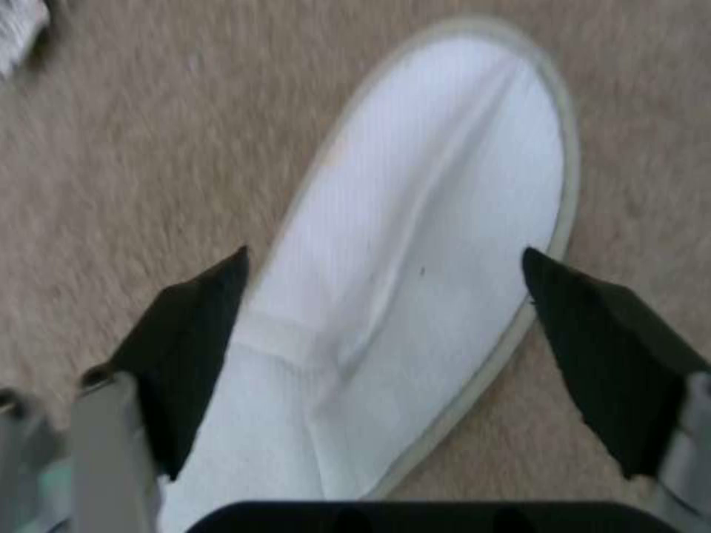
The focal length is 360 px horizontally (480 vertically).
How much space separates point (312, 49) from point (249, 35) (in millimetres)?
41

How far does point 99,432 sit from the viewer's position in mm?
63

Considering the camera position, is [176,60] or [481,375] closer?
[481,375]

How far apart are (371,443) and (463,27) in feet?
0.51

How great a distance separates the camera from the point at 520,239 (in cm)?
15.0

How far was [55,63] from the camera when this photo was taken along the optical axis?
23.8cm

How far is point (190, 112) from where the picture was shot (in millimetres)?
206

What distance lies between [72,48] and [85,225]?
100 millimetres

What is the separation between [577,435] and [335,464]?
0.10 m

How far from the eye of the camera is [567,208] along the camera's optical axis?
15.2 centimetres

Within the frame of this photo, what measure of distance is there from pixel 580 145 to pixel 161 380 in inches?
6.76

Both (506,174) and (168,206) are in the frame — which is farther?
(168,206)

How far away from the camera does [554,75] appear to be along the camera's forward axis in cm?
16.2

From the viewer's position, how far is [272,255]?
0.17 m

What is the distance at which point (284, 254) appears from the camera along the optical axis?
0.557ft

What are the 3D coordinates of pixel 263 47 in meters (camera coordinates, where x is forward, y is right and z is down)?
(0.202, -0.053, -0.094)

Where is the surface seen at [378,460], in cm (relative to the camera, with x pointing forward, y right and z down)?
(14.8, 1.0, 6.1)

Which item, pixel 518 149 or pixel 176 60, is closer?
pixel 518 149

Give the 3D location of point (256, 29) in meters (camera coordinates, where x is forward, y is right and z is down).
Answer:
(0.205, -0.057, -0.103)

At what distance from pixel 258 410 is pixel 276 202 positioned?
0.255ft

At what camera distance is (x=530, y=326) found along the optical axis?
0.488 feet
